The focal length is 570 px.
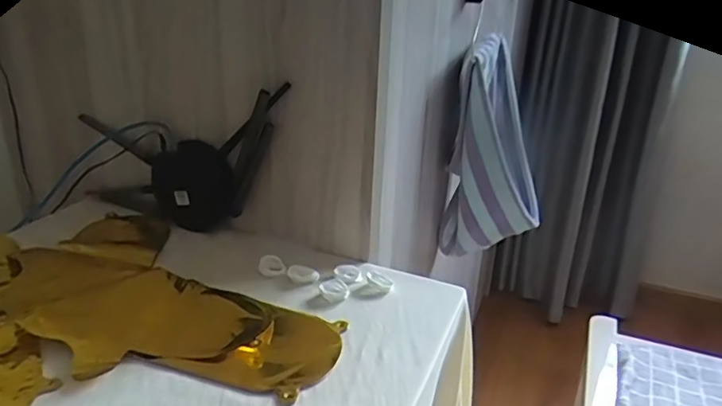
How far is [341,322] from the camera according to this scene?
57.9 cm

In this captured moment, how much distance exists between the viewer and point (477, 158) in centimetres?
92.0

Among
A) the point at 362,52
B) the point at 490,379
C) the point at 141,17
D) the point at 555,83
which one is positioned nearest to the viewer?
the point at 362,52

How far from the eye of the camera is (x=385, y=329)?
0.575 meters

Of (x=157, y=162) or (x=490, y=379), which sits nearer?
(x=157, y=162)

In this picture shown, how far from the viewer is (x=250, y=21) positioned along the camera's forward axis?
638 mm

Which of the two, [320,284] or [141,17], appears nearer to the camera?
[320,284]

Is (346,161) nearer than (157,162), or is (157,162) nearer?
(346,161)

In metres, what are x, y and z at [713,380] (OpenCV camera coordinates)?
(0.663, 0.334, 1.077)

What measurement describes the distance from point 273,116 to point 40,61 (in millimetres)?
372

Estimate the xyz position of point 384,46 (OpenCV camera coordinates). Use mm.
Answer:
(25, -168, 615)

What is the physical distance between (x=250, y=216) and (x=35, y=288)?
249mm

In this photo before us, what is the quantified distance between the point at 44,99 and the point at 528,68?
3.884 ft

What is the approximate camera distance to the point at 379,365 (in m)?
0.530

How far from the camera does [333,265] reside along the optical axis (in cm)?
70.2

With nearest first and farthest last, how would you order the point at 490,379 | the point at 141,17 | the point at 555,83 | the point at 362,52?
the point at 362,52 < the point at 141,17 < the point at 555,83 < the point at 490,379

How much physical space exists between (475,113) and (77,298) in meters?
0.581

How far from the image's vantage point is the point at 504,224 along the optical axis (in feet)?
3.257

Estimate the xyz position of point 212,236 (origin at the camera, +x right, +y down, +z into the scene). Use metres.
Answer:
(-0.190, 0.043, 0.734)

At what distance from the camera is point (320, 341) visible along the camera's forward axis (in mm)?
543

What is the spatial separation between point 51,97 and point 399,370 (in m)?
0.624

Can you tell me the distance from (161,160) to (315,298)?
0.944ft

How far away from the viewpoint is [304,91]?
0.643m
